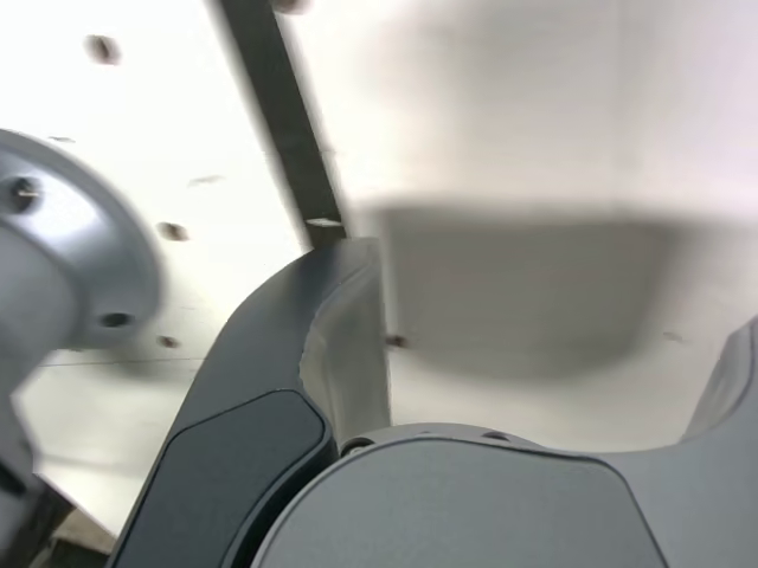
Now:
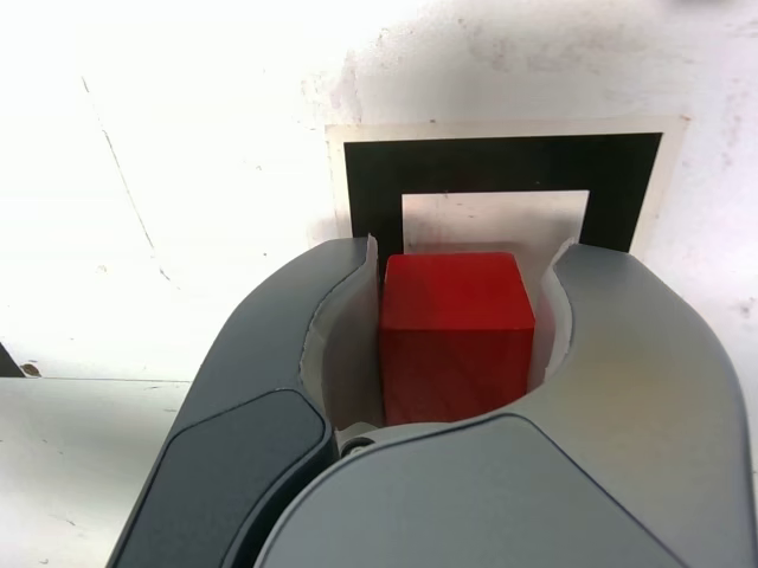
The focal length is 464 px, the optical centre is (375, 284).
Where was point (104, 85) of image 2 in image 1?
out of view
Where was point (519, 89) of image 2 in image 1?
out of view
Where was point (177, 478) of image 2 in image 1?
on the gripper
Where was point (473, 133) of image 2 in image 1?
out of view
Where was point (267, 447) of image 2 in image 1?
on the gripper
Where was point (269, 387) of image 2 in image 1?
on the gripper
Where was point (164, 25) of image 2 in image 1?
out of view
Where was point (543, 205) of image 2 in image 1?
out of view
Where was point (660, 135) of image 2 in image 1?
out of view
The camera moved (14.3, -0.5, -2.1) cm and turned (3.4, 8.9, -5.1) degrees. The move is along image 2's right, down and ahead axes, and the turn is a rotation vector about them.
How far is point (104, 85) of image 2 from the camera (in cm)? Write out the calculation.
Same point in image 1: out of view, so can't triangulate
Depth ≈ 14.3 cm
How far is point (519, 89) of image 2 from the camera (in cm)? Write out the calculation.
Same point in image 1: out of view, so can't triangulate
Depth ≈ 13.5 cm
